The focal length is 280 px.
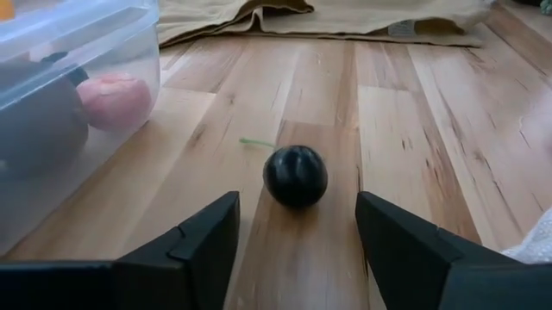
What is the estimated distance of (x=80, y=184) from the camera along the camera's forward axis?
0.12 m

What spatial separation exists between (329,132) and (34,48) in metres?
0.12

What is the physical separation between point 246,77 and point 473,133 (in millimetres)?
140

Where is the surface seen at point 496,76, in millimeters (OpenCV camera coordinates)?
(159, -59, 201)

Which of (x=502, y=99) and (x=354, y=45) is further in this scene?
(x=354, y=45)

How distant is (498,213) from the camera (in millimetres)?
115

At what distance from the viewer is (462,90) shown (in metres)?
0.19

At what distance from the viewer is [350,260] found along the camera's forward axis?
99 mm

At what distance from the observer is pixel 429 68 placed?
20.8cm

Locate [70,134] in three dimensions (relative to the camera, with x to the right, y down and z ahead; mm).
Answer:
(-78, -9, 104)

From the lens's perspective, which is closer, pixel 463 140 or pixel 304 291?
pixel 304 291

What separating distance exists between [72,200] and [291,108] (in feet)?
0.38

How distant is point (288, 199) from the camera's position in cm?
10.5

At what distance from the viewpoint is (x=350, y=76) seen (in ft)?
0.64

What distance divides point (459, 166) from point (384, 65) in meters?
0.10

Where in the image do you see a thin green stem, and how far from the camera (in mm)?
[259, 142], 142 mm

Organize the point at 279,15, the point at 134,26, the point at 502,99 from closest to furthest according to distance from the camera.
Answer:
the point at 134,26 → the point at 502,99 → the point at 279,15

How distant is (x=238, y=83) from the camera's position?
184mm
